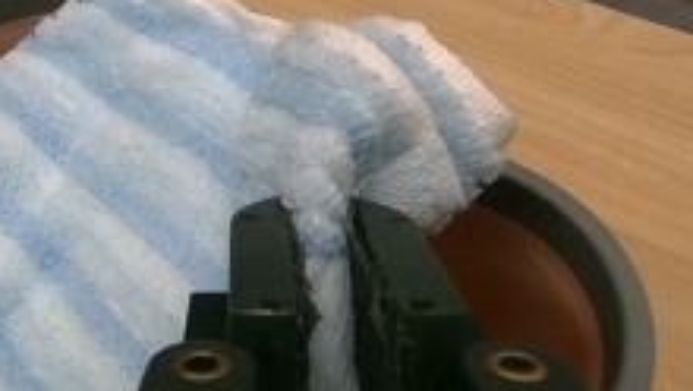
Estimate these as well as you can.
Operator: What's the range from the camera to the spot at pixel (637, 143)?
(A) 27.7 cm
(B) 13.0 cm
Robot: A
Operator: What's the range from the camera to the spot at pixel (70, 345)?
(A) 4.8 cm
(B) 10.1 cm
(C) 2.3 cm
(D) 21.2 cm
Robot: B
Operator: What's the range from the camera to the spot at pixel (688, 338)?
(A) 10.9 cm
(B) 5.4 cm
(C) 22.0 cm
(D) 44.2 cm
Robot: C
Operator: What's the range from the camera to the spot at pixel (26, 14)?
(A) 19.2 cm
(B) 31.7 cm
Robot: A
